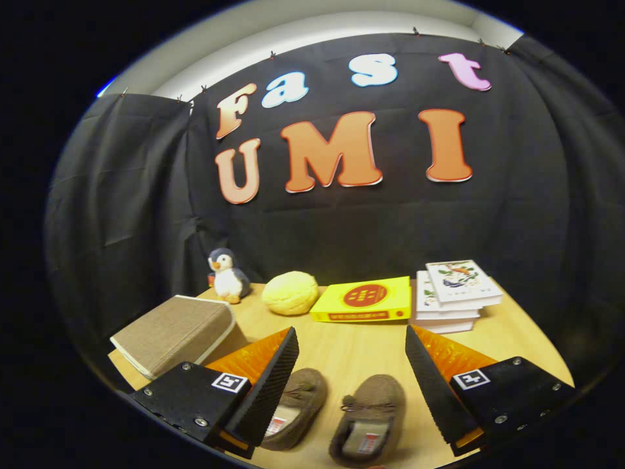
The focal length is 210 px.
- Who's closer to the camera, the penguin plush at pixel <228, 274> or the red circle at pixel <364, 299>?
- the red circle
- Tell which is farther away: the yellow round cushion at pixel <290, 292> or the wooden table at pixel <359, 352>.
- the yellow round cushion
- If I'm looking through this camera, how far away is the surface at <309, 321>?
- around 555 mm
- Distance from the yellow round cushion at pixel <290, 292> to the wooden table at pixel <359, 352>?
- around 265 mm
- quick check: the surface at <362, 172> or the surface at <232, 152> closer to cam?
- the surface at <362, 172>
